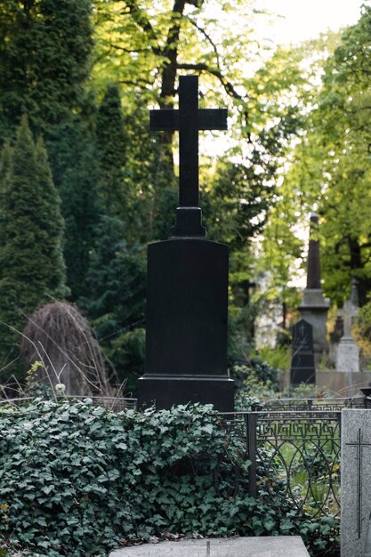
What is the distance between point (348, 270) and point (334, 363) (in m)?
9.83

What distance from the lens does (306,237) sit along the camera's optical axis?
3291 cm

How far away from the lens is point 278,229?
27.4 meters

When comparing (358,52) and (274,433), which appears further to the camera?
(358,52)

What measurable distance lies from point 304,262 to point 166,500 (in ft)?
88.1

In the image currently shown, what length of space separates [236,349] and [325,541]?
980 cm

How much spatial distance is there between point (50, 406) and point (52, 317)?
5.29m

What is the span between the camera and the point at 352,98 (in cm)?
2031

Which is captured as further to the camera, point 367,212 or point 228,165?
point 367,212

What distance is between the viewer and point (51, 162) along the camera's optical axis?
61.5 feet

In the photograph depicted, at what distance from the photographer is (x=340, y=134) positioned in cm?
2019

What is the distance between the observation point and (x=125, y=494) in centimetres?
736

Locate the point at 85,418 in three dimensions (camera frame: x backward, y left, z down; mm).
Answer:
(-7617, 758, 1066)

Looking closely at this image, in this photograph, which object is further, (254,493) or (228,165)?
(228,165)

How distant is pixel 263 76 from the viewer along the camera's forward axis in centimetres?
2408

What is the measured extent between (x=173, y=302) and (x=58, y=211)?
7.60 meters

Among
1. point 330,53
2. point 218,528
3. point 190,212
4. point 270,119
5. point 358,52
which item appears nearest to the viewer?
point 218,528

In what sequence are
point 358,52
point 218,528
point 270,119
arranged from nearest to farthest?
point 218,528
point 358,52
point 270,119

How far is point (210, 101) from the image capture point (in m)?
23.4

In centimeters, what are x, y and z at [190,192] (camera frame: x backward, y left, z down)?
(-879, -5, -75)

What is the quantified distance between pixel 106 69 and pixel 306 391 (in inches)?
451

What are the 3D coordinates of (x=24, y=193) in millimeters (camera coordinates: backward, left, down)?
(-15445, 2484, -1311)

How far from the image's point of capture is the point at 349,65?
1900 centimetres
